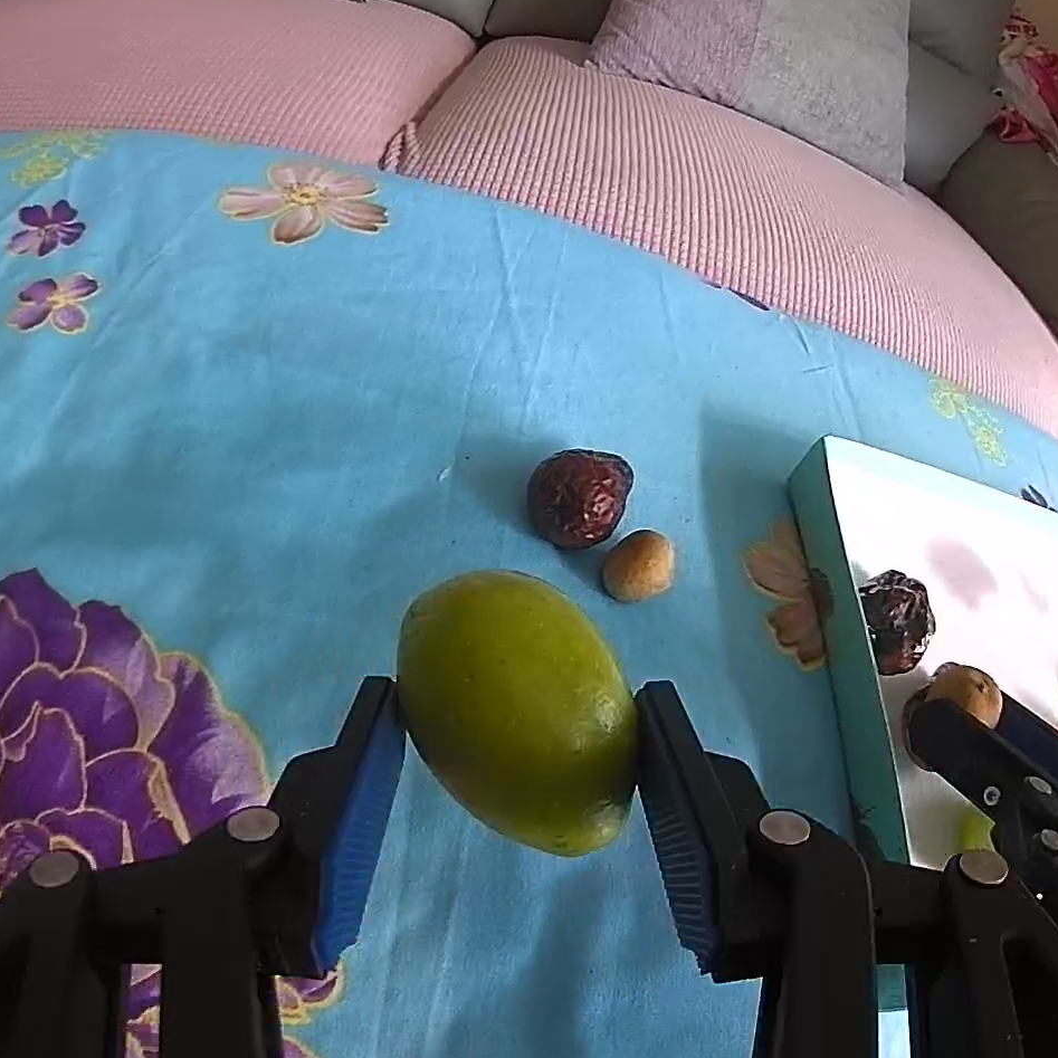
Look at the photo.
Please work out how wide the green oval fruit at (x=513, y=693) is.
~0.035 metres
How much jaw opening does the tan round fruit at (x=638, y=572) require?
~0.024 metres
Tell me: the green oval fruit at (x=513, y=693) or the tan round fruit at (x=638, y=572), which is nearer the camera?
the green oval fruit
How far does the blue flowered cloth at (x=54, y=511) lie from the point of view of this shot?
~0.184 metres
